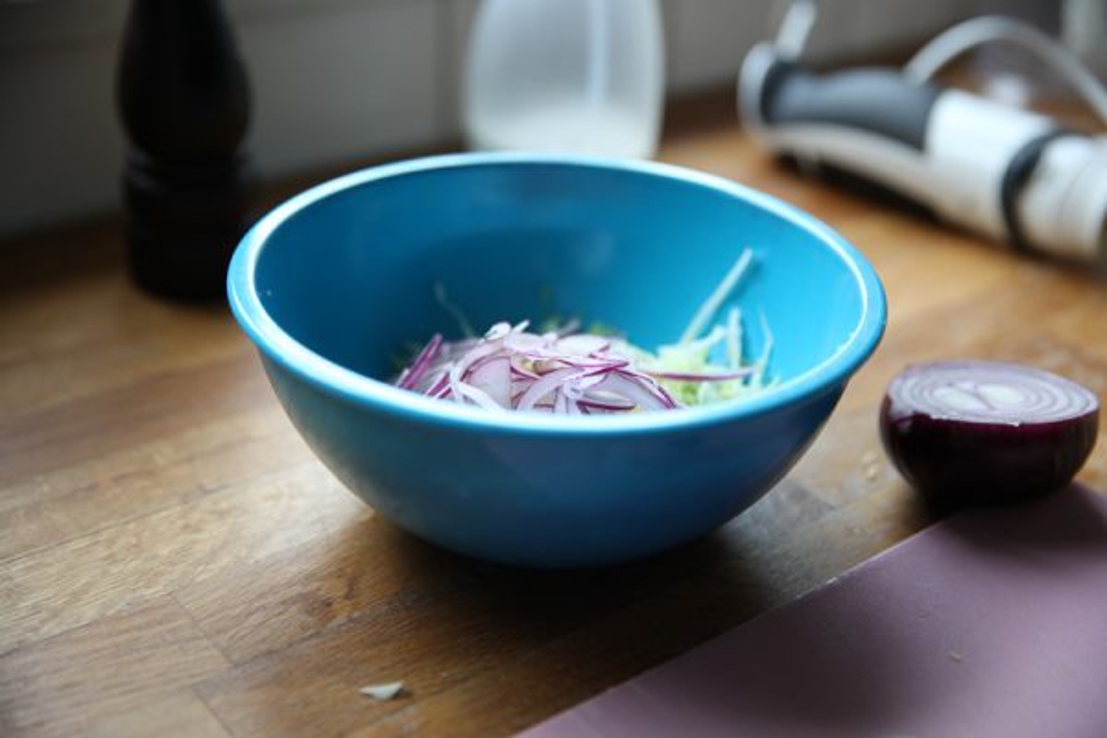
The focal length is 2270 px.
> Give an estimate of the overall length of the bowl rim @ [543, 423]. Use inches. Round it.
approximately 8 inches
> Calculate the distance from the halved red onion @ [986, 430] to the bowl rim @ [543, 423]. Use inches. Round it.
approximately 7 inches
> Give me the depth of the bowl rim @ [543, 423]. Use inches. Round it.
approximately 27 inches
